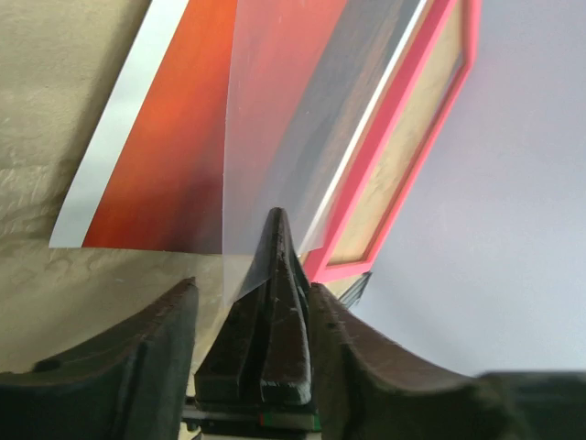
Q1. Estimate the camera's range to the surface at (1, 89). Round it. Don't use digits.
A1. Twelve centimetres.

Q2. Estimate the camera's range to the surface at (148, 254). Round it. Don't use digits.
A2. Twenty-two centimetres.

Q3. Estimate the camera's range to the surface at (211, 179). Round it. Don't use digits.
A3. Twenty-three centimetres.

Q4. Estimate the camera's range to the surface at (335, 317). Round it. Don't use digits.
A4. Ten centimetres.

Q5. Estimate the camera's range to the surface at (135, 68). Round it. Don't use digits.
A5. Sixteen centimetres.

